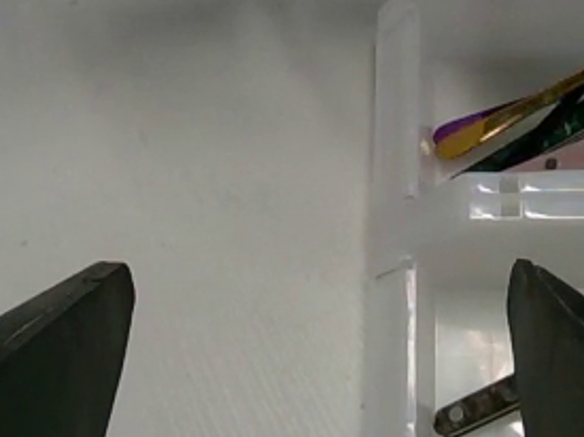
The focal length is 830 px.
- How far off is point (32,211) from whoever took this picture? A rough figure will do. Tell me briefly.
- 17 inches from the camera.
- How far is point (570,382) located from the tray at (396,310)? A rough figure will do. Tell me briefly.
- Straight line: 9 inches.
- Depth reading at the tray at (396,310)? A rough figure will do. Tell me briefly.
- Close to 13 inches.
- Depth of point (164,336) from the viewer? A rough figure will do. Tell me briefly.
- I'd estimate 15 inches.
